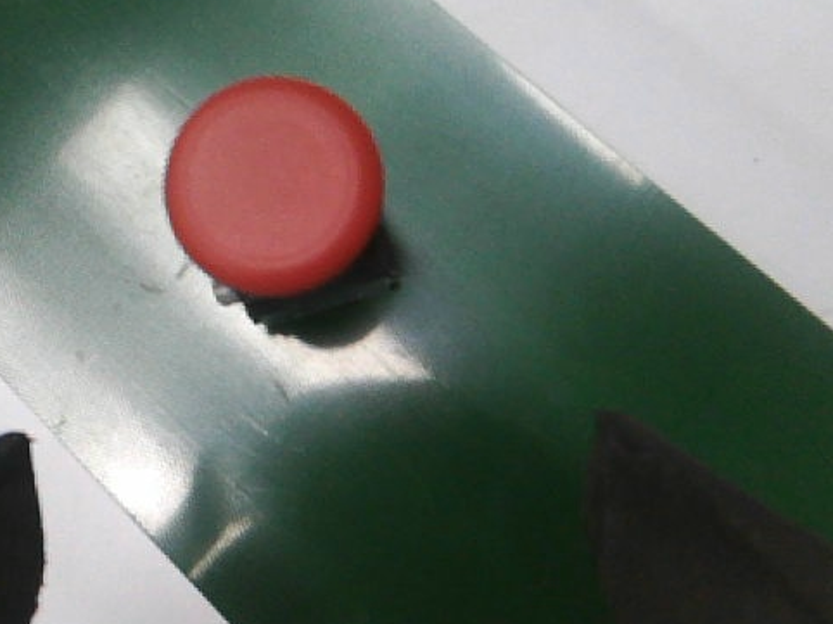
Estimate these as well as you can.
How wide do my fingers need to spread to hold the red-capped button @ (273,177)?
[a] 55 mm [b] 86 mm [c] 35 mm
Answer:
c
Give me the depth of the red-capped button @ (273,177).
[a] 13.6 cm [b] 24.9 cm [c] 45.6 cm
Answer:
a
